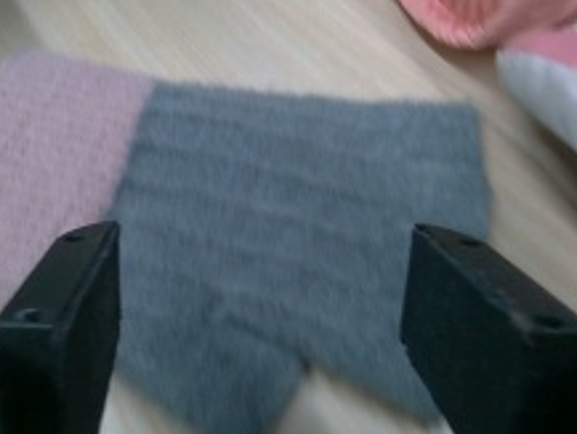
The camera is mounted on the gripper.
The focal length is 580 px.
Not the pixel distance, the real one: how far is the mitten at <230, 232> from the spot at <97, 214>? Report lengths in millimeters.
37 mm
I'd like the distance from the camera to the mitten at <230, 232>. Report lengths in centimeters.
15.3 cm
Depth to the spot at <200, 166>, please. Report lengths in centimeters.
16.0 cm
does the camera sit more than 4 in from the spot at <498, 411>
no
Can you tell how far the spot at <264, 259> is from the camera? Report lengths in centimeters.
15.1 cm
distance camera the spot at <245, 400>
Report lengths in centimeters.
13.6 cm
